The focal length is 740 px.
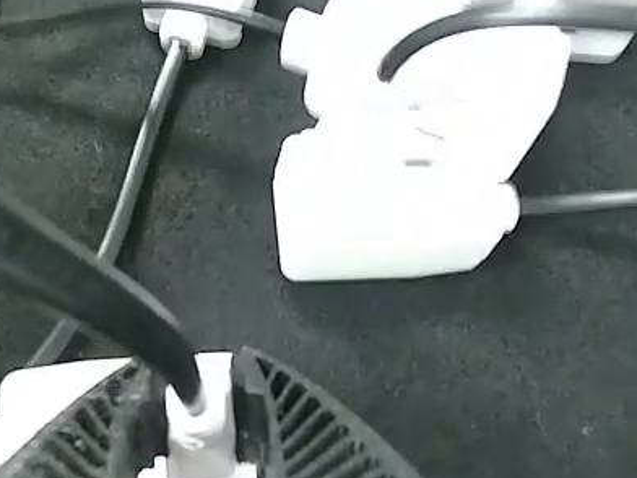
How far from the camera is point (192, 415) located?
119mm

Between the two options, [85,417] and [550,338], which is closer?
[85,417]

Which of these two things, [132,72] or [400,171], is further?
[132,72]

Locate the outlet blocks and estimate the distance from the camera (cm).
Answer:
[410, 165], 16.7 cm

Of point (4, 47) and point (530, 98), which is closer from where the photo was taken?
point (530, 98)

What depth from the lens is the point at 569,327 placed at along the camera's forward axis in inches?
7.06

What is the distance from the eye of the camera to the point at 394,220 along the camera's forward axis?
0.164 meters

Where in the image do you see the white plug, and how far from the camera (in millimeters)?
(203,447), 122 millimeters

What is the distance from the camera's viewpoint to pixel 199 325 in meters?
0.168

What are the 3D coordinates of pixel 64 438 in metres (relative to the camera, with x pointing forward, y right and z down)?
(0.102, -0.037, 0.029)

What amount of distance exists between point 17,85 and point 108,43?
2.7 centimetres

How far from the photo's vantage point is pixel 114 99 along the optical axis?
19.1 centimetres

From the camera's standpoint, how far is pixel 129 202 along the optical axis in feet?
0.584

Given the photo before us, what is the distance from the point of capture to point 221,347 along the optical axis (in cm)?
16.7

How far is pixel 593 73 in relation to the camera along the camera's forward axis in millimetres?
212

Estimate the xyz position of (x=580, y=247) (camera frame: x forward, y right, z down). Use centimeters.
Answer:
(18.9, 6.4, 0.2)

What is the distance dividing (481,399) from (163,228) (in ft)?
0.277

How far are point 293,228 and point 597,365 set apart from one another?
0.077 metres

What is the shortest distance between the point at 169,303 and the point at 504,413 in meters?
0.080
